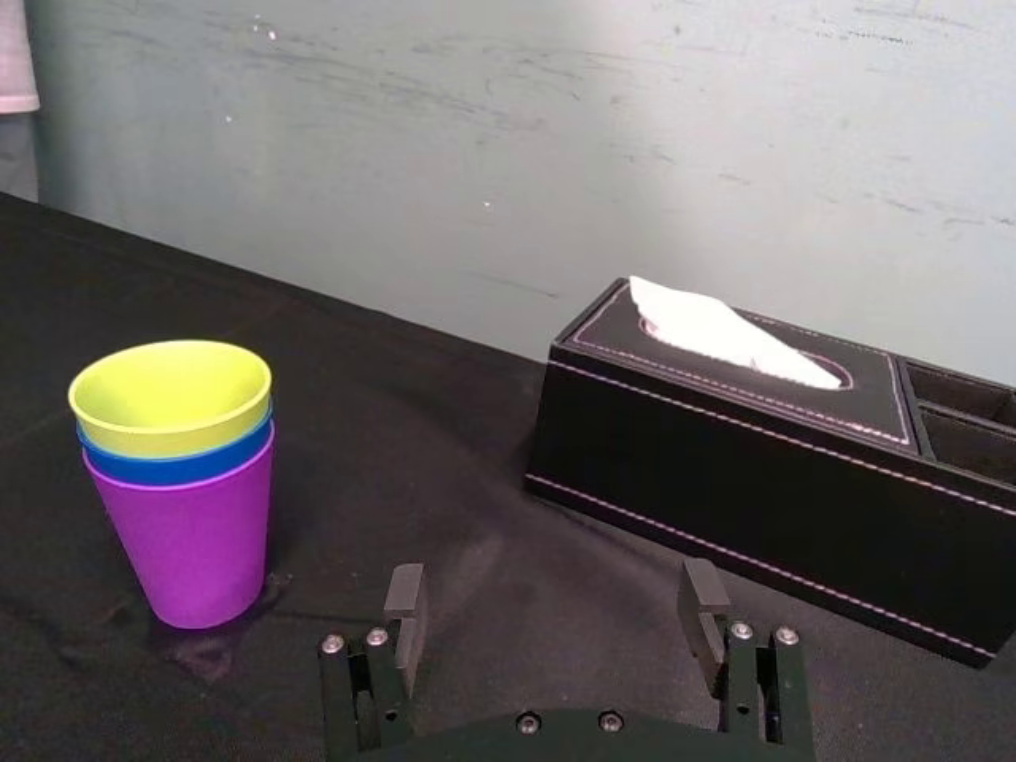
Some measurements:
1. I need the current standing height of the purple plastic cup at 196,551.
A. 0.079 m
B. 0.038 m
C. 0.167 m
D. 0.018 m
A
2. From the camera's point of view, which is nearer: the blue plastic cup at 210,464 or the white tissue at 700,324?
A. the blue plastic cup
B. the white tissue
A
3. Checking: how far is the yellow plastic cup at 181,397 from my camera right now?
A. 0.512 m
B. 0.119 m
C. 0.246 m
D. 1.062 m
C
